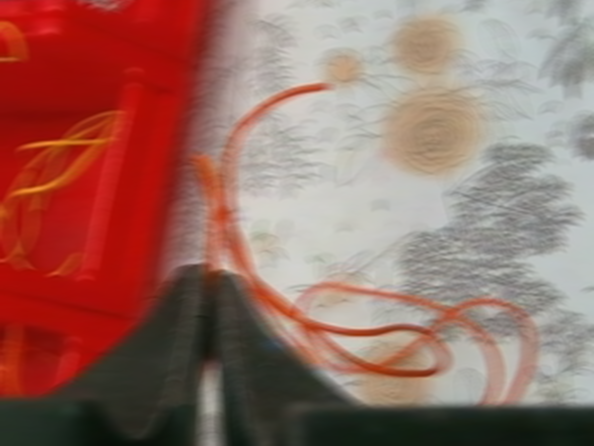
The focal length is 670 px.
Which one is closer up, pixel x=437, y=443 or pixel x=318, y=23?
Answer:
pixel x=437, y=443
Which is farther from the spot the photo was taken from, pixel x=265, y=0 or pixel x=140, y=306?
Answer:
pixel x=265, y=0
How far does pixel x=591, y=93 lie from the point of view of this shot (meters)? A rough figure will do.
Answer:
approximately 0.28m
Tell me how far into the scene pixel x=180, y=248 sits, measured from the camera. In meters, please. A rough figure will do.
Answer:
approximately 0.32m
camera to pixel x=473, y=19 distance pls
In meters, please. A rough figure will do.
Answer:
approximately 0.30m
